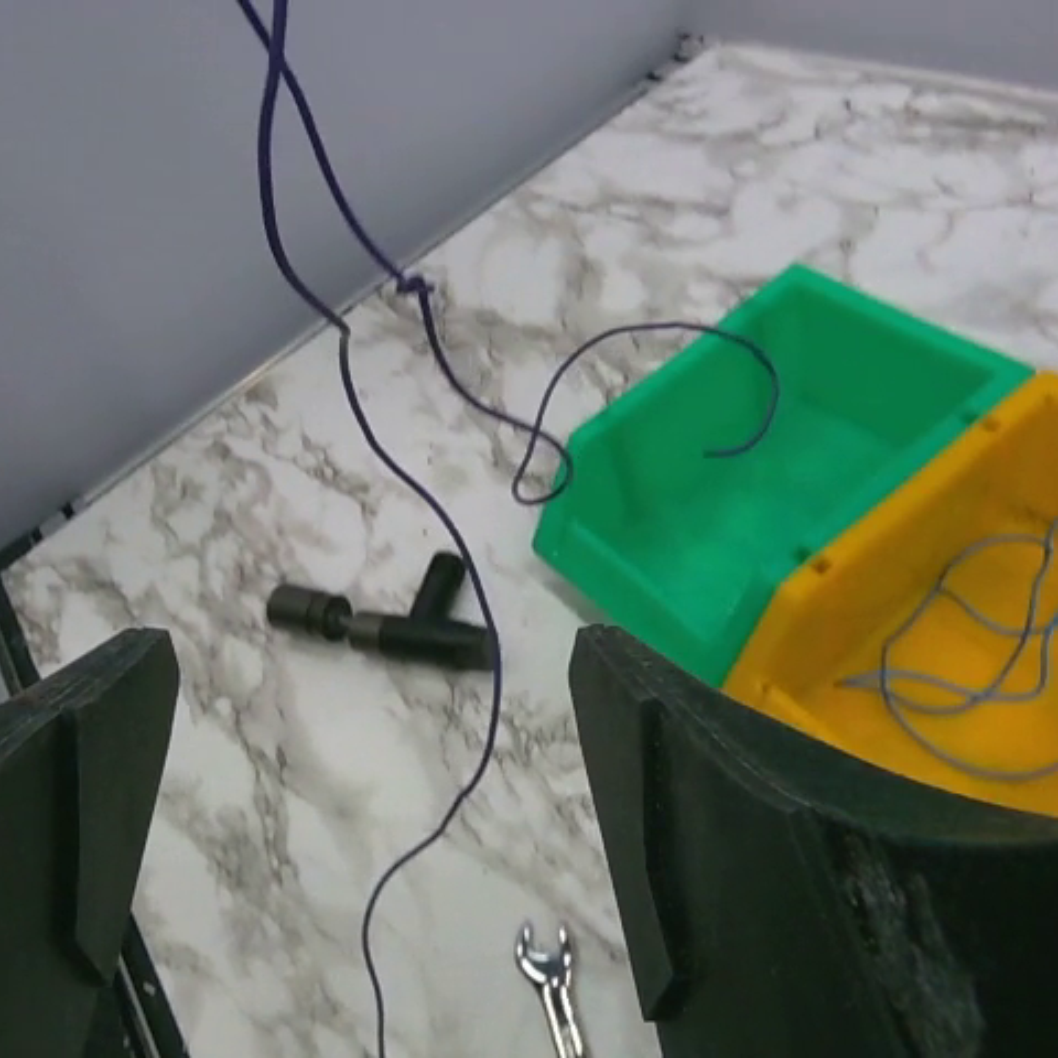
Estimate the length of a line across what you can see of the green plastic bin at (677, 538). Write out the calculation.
True size ~ 18.4 cm
Opposite edges: (598, 607), (895, 309)
Size in pixels = sqrt((895 - 598)**2 + (607 - 309)**2) = 421 px
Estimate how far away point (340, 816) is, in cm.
41.4
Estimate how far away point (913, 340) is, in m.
0.366
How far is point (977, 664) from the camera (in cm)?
35.0
